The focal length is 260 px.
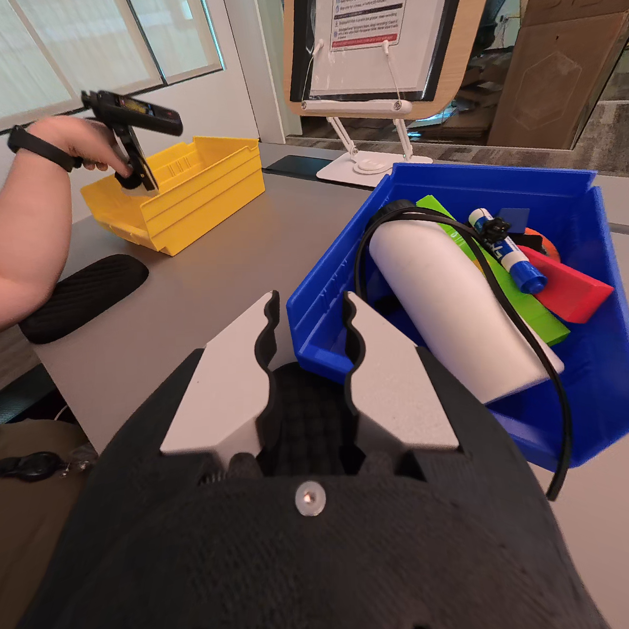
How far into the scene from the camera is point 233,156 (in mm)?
498

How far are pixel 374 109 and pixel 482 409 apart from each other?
510mm

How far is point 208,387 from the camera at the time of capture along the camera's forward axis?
0.078 m

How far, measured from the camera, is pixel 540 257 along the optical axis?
22.1 cm

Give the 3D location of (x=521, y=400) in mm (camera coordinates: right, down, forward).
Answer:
(179, 74, 228)

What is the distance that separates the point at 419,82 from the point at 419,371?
1.617ft

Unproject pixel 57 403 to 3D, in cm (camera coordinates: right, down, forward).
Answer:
(-46.4, 16.0, 47.6)

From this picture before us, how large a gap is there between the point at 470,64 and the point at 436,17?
5416mm

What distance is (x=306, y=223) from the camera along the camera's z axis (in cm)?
48.7

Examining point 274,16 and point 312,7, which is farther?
point 274,16

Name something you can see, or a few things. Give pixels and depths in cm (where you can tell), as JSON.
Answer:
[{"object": "white bottle", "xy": [449, 306], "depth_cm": 21.0}, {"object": "red block", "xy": [571, 293], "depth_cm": 18.9}, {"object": "grey tabletop", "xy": [218, 279], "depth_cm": 41.7}, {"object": "green block", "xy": [517, 306]}, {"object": "white stand", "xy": [357, 107], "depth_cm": 44.4}, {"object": "blue-capped glue stick", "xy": [504, 248], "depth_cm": 23.6}]

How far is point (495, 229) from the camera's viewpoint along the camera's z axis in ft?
0.785

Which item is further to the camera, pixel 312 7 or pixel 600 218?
pixel 312 7

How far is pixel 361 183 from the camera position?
552 millimetres

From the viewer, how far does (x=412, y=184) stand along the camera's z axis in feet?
1.188

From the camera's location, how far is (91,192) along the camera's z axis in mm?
504

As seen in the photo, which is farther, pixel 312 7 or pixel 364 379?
pixel 312 7

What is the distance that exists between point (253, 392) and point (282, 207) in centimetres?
53.0
